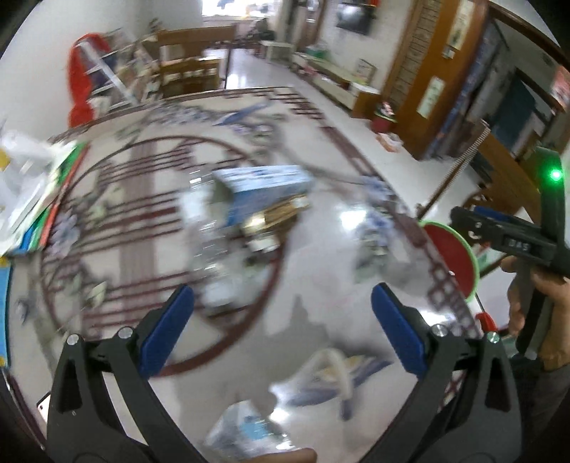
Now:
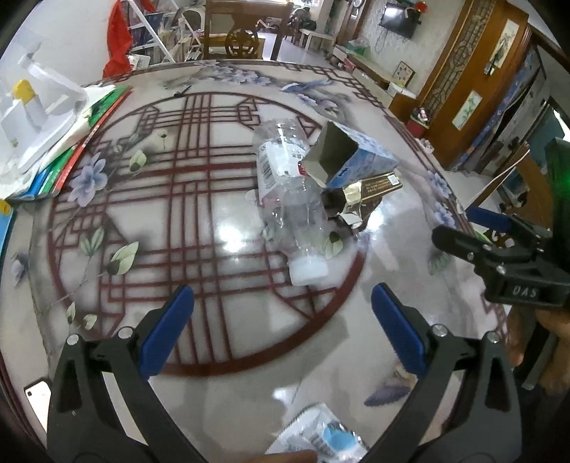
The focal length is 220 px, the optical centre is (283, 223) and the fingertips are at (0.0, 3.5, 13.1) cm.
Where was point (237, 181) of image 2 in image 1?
[173, 224]
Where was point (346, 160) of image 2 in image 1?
[233, 203]
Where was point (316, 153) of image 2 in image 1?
[214, 197]
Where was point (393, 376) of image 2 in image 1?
[315, 381]
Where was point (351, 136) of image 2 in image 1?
[233, 182]
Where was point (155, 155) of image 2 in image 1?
[112, 208]
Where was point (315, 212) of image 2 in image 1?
[232, 243]
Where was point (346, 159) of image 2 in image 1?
[232, 201]
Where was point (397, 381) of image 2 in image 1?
[319, 385]
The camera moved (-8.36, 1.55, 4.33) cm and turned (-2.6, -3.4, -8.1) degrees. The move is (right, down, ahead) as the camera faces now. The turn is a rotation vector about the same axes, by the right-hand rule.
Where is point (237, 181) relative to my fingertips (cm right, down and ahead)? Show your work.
In image 1: (173, 224)
Lens distortion: too large to triangulate
Depth by eye ~ 24.0 cm
Right of the camera = (x - centre x) * depth / focal length = (237 - 283) * 24.0 / 220 = -5.0 cm
Down from the camera = (y - centre y) * depth / focal length = (181 - 223) * 24.0 / 220 = -4.6 cm
From the fingertips = (right, down, depth) - fingertips = (-5.0, -4.6, 24.0) - (0.0, 3.5, 13.1) = (-5.0, -8.1, 10.9) cm
Between the fingers? no
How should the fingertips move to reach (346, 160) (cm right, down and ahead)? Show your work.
In image 1: (233, 203)
Lens distortion: small
With the camera's turn undone = (233, 203) rotated by (2.6, 3.4, 8.1) degrees = (250, 187)
Shift in x = 250 - 346 = -96 px
Pixels from centre = 250 - 283 = -33 px
Depth = (focal length * move right - pixels from centre * move ahead) / shift = (220 * (-8.36) - (-33) * 4.33) / (-96) = (-1839.2 - (-142.89)) / (-96) = -1696.31 / (-96) = 17.7 cm
Right of the camera ~ 5.4 cm
Down from the camera ~ -5.4 cm
From the fingertips = (right, down, depth) - fingertips = (5.4, -5.4, 17.7) - (0.0, 3.5, 13.1) = (5.4, -8.9, 4.6) cm
Between the fingers? no
